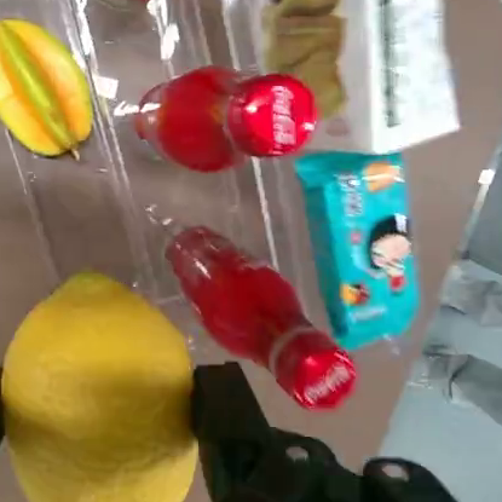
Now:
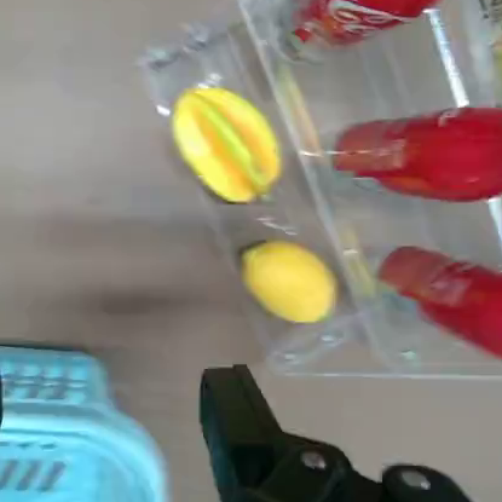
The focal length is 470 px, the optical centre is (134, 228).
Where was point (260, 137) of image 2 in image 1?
[69, 85]
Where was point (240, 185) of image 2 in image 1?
[42, 136]
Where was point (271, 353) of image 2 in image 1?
hidden
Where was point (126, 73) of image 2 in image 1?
out of view
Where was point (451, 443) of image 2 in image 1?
hidden
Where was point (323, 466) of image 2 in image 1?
on the gripper
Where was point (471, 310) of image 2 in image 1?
[211, 292]
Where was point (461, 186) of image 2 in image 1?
[192, 152]
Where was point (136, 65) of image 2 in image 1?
out of view
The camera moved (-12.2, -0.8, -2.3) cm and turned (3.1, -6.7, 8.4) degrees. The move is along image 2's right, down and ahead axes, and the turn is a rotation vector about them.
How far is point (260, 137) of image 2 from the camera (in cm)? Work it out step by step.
Same point in image 1: (69, 85)
Lens distortion: small
Corrected for the turn = (69, 85) rotated by (-3.1, 6.7, -8.4) degrees = (107, 120)
Parallax in x = 107 - 260 = -153 px
Pixels from centre = 107 - 134 = -27 px
Depth = (focal length * move right - pixels from centre * move ahead) / parallax = (470 * (-12.2) - (-27) * (-2.3)) / (-153) = (-5734 - 62.1) / (-153) = -5796.1 / (-153) = 37.9 cm
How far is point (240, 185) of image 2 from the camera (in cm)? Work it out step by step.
Same point in image 1: (42, 136)
Lens distortion: small
Corrected for the turn = (42, 136) rotated by (-3.1, 6.7, -8.4) degrees = (88, 173)
Parallax in x = 88 - 240 = -152 px
Pixels from centre = 88 - 134 = -46 px
Depth = (focal length * move right - pixels from centre * move ahead) / parallax = (470 * (-12.2) - (-46) * (-2.3)) / (-152) = (-5734 - 105.8) / (-152) = -5839.8 / (-152) = 38.4 cm
